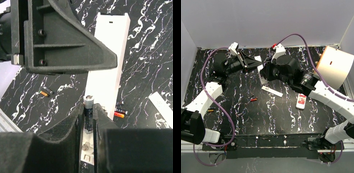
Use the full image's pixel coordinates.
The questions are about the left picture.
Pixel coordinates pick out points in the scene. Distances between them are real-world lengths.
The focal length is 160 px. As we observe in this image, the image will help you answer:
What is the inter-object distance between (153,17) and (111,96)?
46.3cm

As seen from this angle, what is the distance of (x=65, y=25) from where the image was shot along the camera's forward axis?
0.154m

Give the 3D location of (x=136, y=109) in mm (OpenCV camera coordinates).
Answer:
(143, 67, 434)

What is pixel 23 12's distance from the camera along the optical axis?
16.2cm

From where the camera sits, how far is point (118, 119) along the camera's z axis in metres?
0.449

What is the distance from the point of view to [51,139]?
0.069 metres

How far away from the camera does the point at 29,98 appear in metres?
0.618

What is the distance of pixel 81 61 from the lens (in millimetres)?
150

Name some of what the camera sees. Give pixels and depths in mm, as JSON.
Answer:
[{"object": "black battery", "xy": [88, 101], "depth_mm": 136}]

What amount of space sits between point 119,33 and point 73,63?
5.2 centimetres

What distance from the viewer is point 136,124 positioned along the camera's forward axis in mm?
423

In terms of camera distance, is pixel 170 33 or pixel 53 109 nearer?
pixel 170 33

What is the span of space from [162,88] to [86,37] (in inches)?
13.73

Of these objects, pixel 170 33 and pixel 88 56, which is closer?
pixel 88 56

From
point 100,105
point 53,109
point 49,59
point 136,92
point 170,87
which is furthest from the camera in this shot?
point 53,109

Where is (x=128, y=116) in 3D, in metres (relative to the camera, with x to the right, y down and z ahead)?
(0.120, 0.085, 0.439)

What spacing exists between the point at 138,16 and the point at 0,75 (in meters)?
0.584

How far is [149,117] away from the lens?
0.413 m
